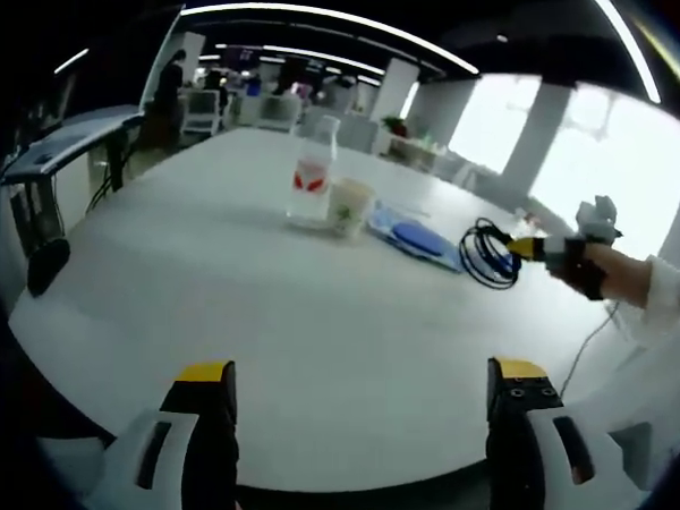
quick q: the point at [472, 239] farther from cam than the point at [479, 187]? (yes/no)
no
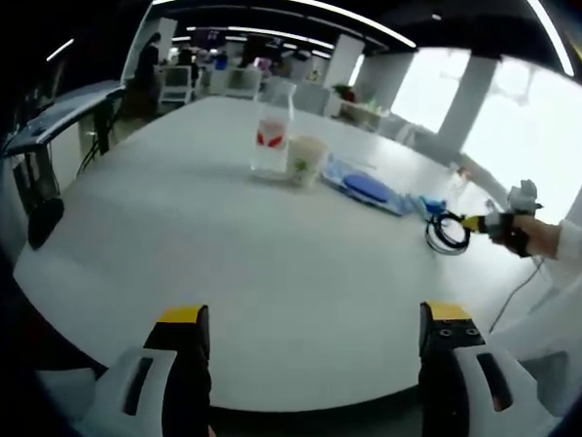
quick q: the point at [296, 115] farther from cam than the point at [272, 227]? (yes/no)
yes
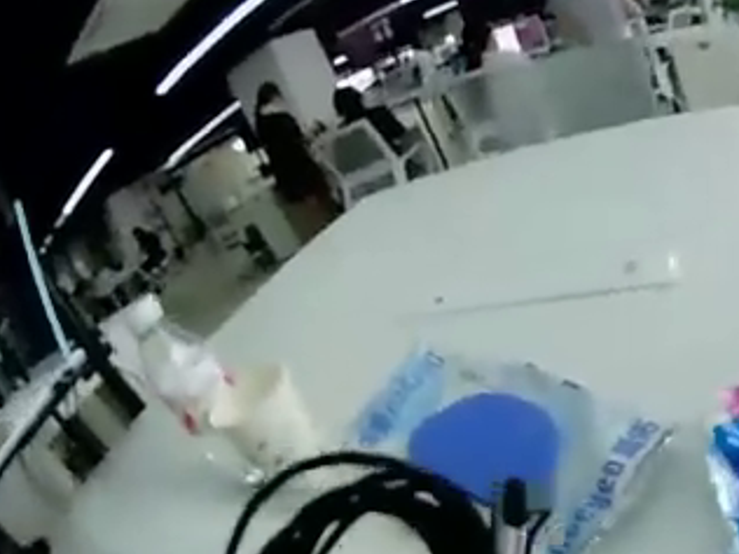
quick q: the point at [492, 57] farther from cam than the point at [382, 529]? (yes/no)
yes
